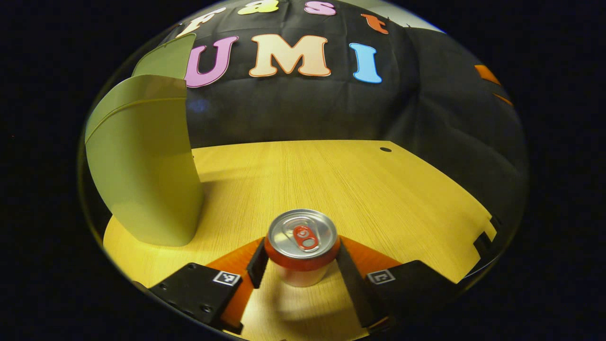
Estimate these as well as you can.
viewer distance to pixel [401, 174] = 38.5 centimeters
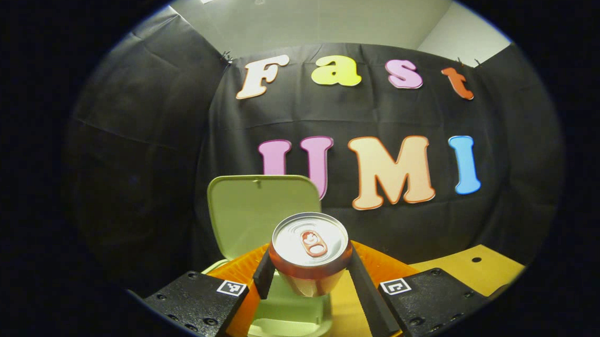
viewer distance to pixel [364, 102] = 60.2 centimeters
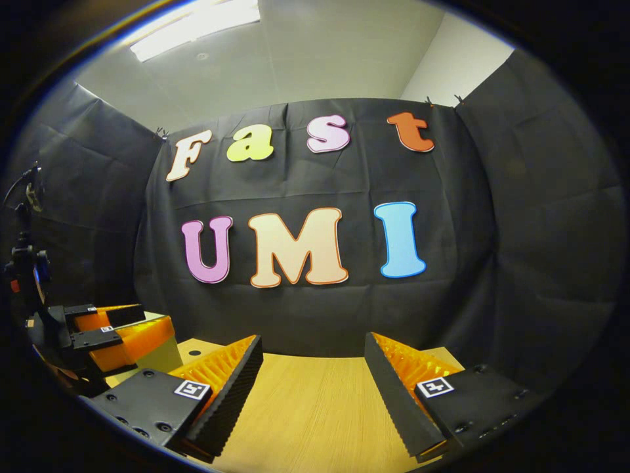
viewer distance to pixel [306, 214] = 81.2 centimeters
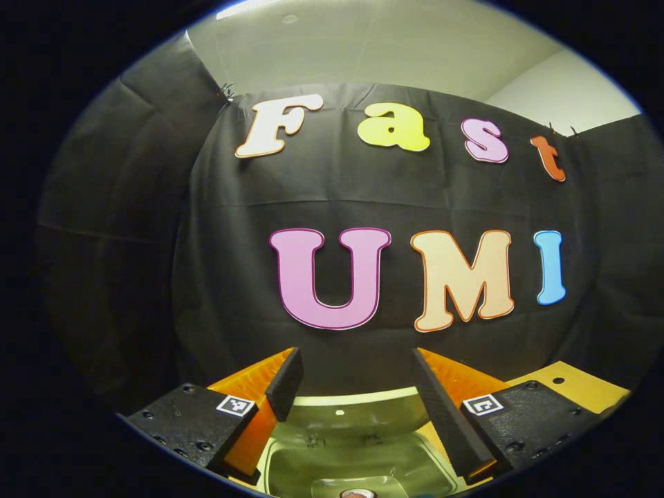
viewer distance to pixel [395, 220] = 53.8 centimeters
